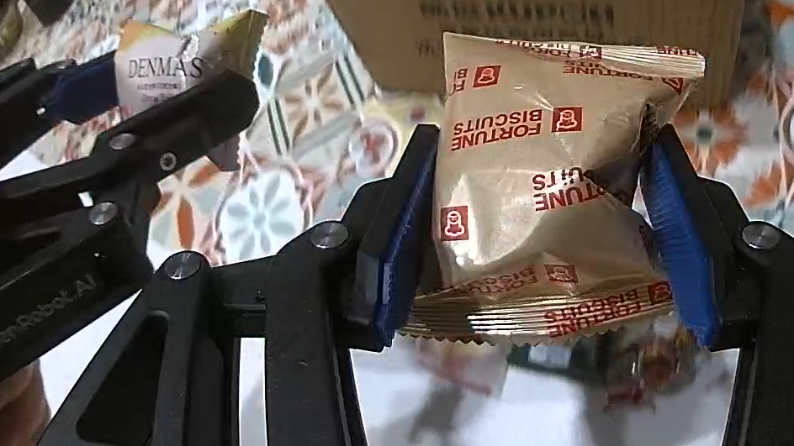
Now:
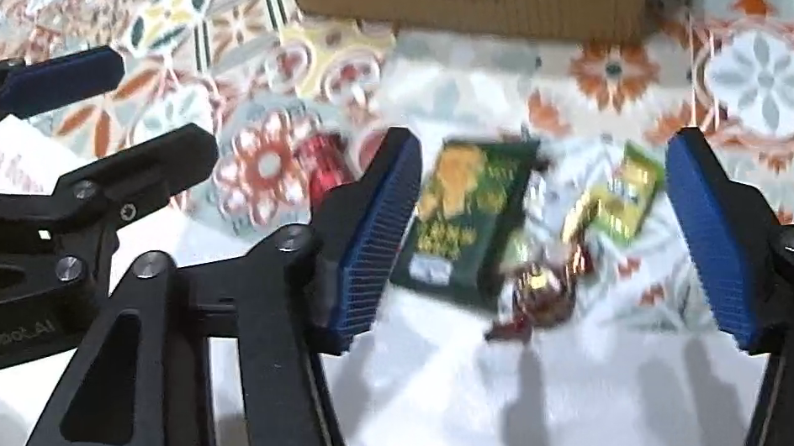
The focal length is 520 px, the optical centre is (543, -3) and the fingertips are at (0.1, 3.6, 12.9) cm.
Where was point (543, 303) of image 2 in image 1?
[658, 373]
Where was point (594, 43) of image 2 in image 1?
[684, 108]
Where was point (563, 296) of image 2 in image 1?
[676, 366]
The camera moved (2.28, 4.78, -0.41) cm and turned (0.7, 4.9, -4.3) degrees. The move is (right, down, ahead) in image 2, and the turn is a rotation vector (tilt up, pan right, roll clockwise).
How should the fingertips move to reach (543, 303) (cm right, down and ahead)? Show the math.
Same point in image 1: (658, 373)
Lens distortion: too large to triangulate
Estimated depth ~ 19.2 cm
Right of the camera ~ 0.0 cm
Down from the camera ~ 12.9 cm
Offset = (right, down, depth) - fingertips = (0.0, 12.9, 19.2) - (0.1, 3.6, 12.9) = (-0.1, 9.3, 6.3) cm
Would closing now pinch that exact spot? no
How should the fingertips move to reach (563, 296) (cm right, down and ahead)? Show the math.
Same point in image 1: (676, 366)
Lens distortion: too large to triangulate
Estimated depth ~ 19.6 cm
Right of the camera ~ 0.9 cm
Down from the camera ~ 12.8 cm
Offset = (right, down, depth) - fingertips = (0.9, 12.8, 19.6) - (0.1, 3.6, 12.9) = (0.8, 9.2, 6.7) cm
Would closing now pinch that exact spot? no
